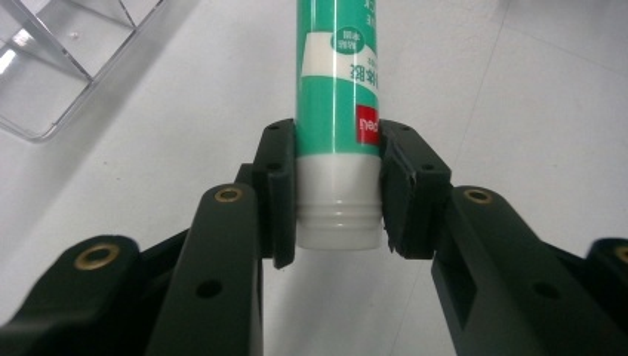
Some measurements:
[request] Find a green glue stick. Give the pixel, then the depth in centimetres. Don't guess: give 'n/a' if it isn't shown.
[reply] (338,111), 8.7 cm
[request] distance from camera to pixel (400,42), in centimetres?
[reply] 20.8 cm.
